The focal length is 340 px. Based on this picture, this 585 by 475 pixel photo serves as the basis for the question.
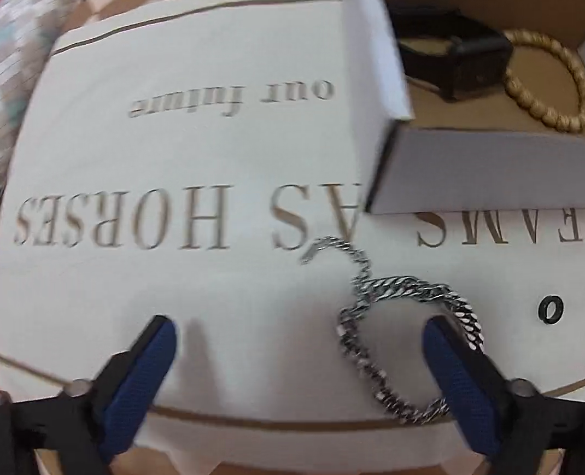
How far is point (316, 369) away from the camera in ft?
0.414

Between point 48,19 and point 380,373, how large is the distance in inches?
16.71

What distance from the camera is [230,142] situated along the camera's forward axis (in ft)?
0.493

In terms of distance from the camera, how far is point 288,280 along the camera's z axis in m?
0.135

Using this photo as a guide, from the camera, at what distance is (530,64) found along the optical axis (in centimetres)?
14.3

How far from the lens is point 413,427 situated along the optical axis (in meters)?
0.116

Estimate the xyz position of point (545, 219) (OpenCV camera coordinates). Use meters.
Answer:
(0.122, -0.007, 0.128)

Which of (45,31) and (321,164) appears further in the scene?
(45,31)

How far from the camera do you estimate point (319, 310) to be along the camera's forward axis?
0.430 ft

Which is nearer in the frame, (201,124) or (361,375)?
(361,375)

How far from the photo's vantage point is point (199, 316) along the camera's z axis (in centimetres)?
13.5

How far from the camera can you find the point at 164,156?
15.3 centimetres

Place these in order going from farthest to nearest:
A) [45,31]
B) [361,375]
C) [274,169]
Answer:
1. [45,31]
2. [274,169]
3. [361,375]

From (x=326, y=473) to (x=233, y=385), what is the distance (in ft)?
0.181

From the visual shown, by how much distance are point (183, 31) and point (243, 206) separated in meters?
0.126

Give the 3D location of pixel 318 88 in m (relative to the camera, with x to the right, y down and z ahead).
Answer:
(0.013, -0.072, 0.152)

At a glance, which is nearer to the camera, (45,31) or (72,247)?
(72,247)

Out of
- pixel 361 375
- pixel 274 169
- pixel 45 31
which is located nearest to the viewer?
pixel 361 375

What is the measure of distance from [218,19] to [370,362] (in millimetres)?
204

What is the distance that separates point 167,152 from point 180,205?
0.097 feet

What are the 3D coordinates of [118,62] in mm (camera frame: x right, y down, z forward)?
(-113, -111, 173)

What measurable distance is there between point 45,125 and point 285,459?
0.238 metres

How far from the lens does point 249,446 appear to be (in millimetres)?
121
